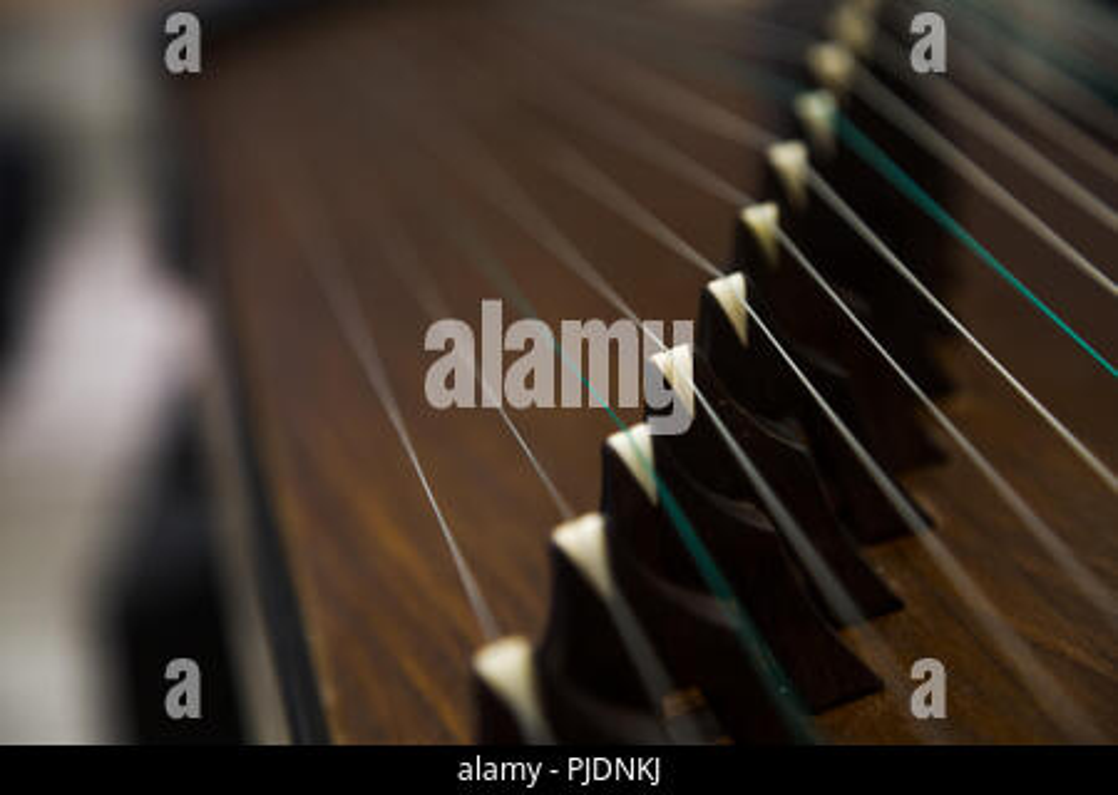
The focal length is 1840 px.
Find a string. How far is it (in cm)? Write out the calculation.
Location: (955, 575)
Edges: (711, 267), (1084, 734)
Span in pixels = √((1084 - 711)² + (734 - 267)²) = 598 px
Actual span ≈ 12.0 cm
Depth = focal length · actual span / span in pixels = 1840 · 12.0 / 598 = 36.9 cm
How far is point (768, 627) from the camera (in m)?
0.362
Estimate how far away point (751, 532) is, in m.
0.355
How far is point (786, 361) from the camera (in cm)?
37.7
